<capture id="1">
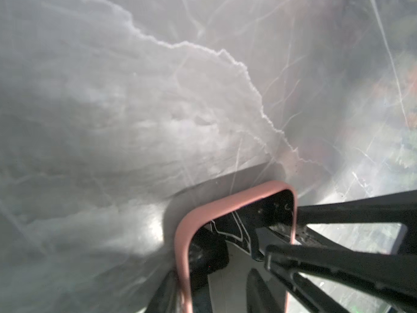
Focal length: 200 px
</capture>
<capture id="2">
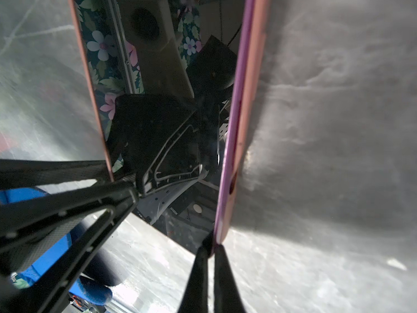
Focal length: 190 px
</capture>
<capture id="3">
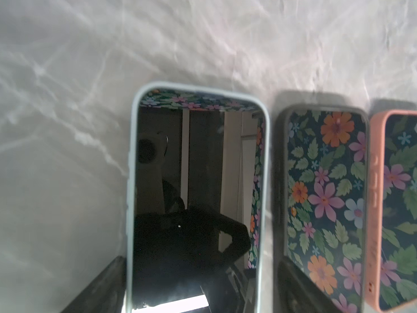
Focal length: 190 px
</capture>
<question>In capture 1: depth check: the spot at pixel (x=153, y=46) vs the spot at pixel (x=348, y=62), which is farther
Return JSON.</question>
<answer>{"result": "spot at pixel (x=348, y=62)"}</answer>
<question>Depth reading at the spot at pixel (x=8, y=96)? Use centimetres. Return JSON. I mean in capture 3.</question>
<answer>{"result_cm": 7.9}</answer>
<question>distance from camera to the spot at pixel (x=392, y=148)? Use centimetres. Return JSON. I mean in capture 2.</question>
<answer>{"result_cm": 5.9}</answer>
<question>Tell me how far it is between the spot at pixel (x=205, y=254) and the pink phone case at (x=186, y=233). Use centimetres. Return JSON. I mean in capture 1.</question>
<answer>{"result_cm": 1.7}</answer>
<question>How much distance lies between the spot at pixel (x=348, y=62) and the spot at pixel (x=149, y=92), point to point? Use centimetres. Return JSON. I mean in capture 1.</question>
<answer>{"result_cm": 14.0}</answer>
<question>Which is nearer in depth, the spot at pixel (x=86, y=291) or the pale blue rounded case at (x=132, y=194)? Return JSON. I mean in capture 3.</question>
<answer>{"result": "spot at pixel (x=86, y=291)"}</answer>
